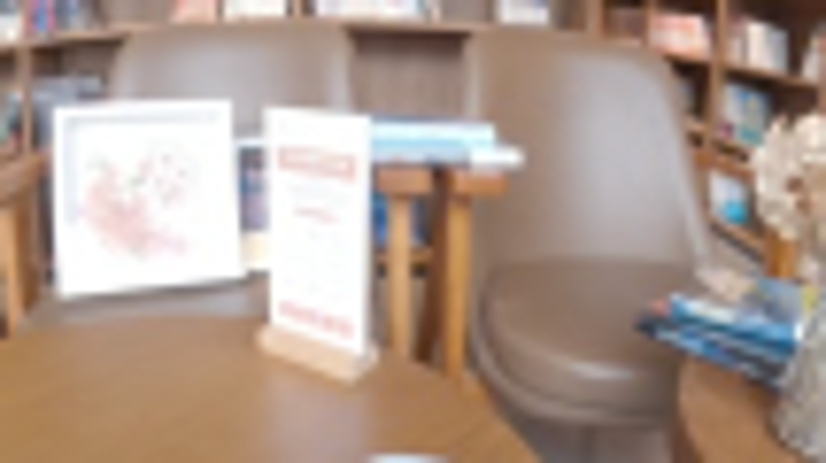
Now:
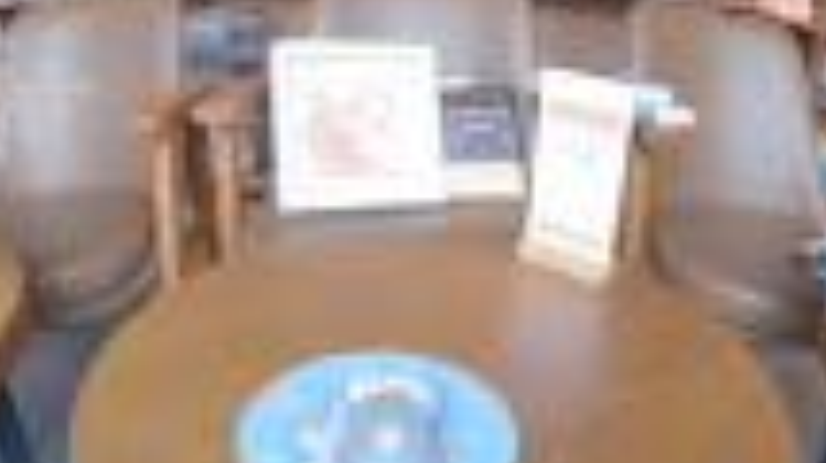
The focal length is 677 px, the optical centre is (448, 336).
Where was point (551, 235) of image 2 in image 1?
[295, 319]
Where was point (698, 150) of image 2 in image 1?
[550, 196]
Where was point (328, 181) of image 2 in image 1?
[112, 260]
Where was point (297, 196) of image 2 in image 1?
[78, 278]
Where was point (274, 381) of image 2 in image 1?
out of view
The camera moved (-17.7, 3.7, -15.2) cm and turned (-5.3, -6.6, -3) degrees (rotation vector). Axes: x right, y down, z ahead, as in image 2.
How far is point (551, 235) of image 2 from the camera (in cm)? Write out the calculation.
Same point in image 1: (295, 319)
Lens distortion: small
Corrected for the turn = (295, 319) rotated by (5.3, 6.6, 3) degrees = (377, 251)
Disparity in x = 377 - 551 = -174 px
Pixels from centre = 377 - 448 = -71 px
Depth = (focal length · move right - pixels from centre · move ahead) / disparity = (677 · (-17.7) - (-71) · (-15.2)) / (-174) = (-11982.9 - 1079.2) / (-174) = -13062.1 / (-174) = 75.1 cm
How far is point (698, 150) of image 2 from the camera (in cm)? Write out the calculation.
Same point in image 1: (550, 196)
Lens distortion: too large to triangulate
Depth ≈ 126.9 cm
